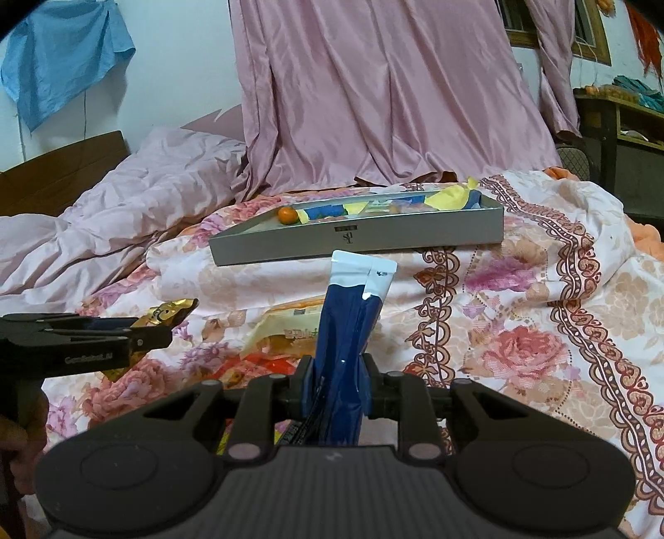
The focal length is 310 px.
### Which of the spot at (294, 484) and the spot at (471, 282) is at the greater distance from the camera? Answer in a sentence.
The spot at (471, 282) is more distant.

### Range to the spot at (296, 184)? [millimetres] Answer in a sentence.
It's roughly 1020 mm from the lens.

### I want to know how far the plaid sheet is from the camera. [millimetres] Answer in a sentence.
I can't spot any plaid sheet.

